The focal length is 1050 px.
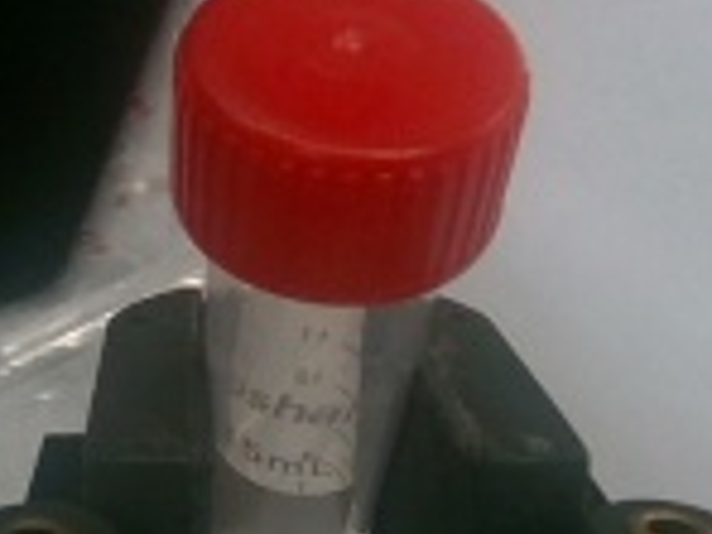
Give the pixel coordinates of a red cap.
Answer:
(348, 122)

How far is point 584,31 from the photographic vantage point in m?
0.340

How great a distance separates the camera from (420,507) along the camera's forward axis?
8.6cm

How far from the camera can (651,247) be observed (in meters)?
0.276

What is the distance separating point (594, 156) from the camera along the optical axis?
0.299 meters

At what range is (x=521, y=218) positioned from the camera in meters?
0.280

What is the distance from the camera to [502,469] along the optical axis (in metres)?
0.078

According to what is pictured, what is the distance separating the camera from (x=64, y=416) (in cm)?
22.3

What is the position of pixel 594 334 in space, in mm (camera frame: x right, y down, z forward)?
(55, 17, 254)

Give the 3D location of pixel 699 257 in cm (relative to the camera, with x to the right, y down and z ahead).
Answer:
(8.4, -0.1, 27.5)

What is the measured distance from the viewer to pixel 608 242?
0.907 ft
